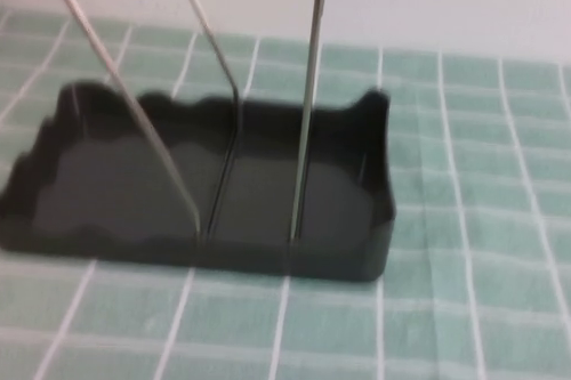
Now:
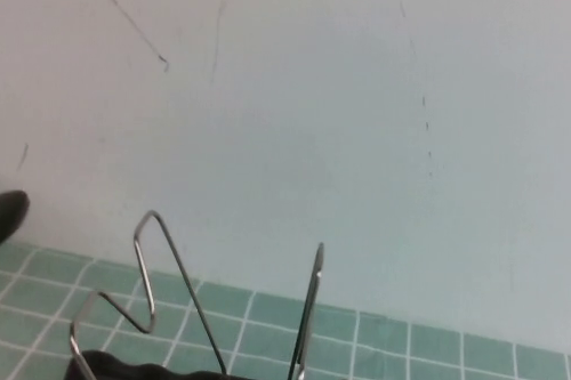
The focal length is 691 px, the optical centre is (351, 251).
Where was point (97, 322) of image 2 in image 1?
[89, 69]
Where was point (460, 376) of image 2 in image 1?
[502, 97]
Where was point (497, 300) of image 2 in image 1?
[538, 12]
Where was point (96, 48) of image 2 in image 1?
out of view
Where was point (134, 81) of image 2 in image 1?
out of view
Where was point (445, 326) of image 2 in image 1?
[481, 56]
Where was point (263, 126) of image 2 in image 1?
out of view
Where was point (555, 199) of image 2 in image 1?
out of view
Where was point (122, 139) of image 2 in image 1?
out of view
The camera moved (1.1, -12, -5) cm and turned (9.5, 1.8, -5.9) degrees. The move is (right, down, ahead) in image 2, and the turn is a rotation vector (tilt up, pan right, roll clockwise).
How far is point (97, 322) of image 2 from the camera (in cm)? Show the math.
Match in image 1: (89, 69)
Lens distortion: small
Without the rotation = (89, 69) rotated by (-9.5, -1.8, 5.9) degrees = (87, 160)
Shift in y = 160 - 322 = -162 px
Pixels from centre = 160 - 251 = -91 px
Depth = (focal length * move down - pixels from centre * move ahead) / shift = (691 * (-12) - (-91) * (-5)) / (-162) = (-8292 - 455) / (-162) = -8747 / (-162) = 54.0 cm
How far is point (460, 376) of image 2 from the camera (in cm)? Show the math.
Match in image 1: (502, 97)
Lens distortion: small
Without the rotation = (502, 97) rotated by (-9.5, -1.8, 5.9) degrees = (485, 229)
Shift in y = 229 - 376 = -147 px
Pixels from centre = 229 - 251 = -22 px
Depth = (focal length * move down - pixels from centre * move ahead) / shift = (691 * (-12) - (-22) * (-5)) / (-147) = (-8292 - 110) / (-147) = -8402 / (-147) = 57.2 cm
